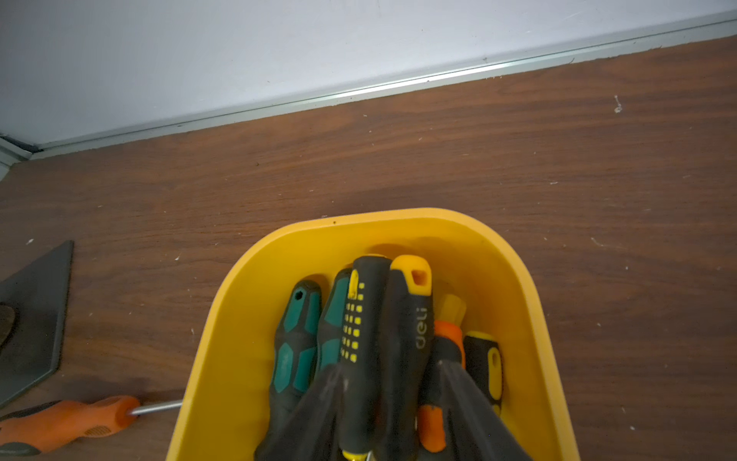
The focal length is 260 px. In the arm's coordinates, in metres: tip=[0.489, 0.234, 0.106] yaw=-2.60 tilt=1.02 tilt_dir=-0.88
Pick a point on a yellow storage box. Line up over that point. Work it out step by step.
Yellow storage box: pixel (236, 330)
Going straight down, the gripper lands at: (407, 385)
Error right in the image ≈ -0.097 m
Error up in the image ≈ 0.025 m
Image right, in the arm's axes = (cos(yaw), sin(yaw)) = (cos(-2.60), sin(-2.60)) = (-0.857, -0.516)
Image up, in the arm's axes = (-sin(yaw), cos(yaw)) = (0.516, -0.857)
Move = error right × image right + error up × image up = -0.097 × (-0.857, -0.516) + 0.025 × (0.516, -0.857) = (0.096, 0.029) m
New position = tip + move = (0.489, 0.234) + (0.096, 0.029) = (0.585, 0.263) m
Distance to move = √(0.096² + 0.029²) = 0.100 m
Lined up before the move (within 0.02 m)? 0.100 ≥ 0.02, so no
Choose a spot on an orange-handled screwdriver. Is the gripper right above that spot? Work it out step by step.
Orange-handled screwdriver: pixel (85, 421)
Going straight down, the gripper lands at: (407, 385)
Error right in the image ≈ -0.231 m
Error up in the image ≈ -0.019 m
Image right, in the arm's axes = (cos(yaw), sin(yaw)) = (cos(-2.60), sin(-2.60)) = (-0.857, -0.516)
Image up, in the arm's axes = (-sin(yaw), cos(yaw)) = (0.516, -0.857)
Move = error right × image right + error up × image up = -0.231 × (-0.857, -0.516) + (-0.019) × (0.516, -0.857) = (0.188, 0.135) m
New position = tip + move = (0.489, 0.234) + (0.188, 0.135) = (0.677, 0.369) m
Distance to move = √(0.188² + 0.135²) = 0.231 m
Lined up (within 0.02 m)? 0.231 ≥ 0.02, so no
